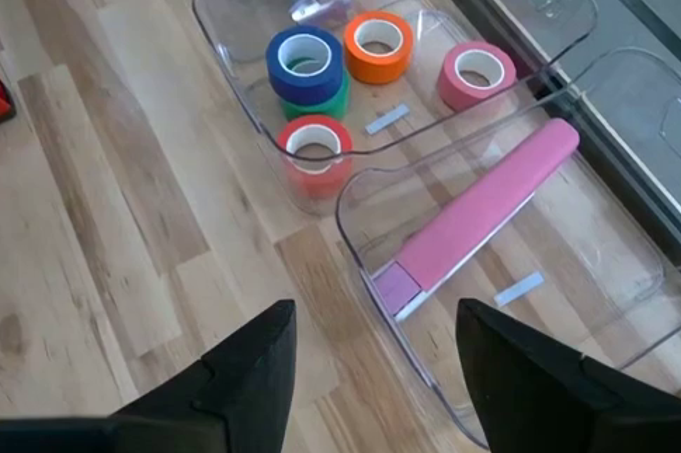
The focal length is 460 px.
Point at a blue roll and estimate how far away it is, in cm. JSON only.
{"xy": [305, 42], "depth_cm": 36.8}
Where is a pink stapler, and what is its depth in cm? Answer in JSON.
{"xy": [438, 250], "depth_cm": 29.6}
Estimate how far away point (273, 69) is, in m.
0.358
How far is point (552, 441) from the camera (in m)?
0.069
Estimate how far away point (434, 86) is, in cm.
41.9
